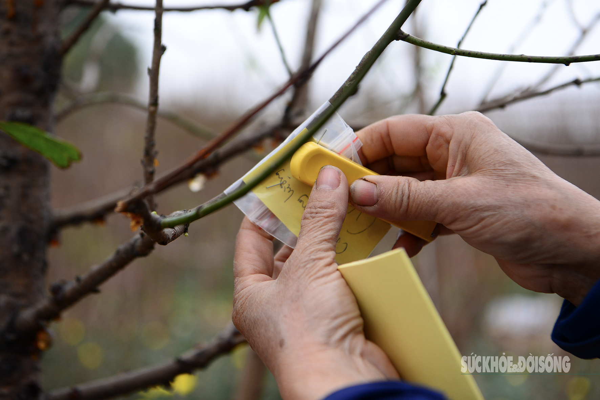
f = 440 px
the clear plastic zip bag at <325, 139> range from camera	26.8 centimeters
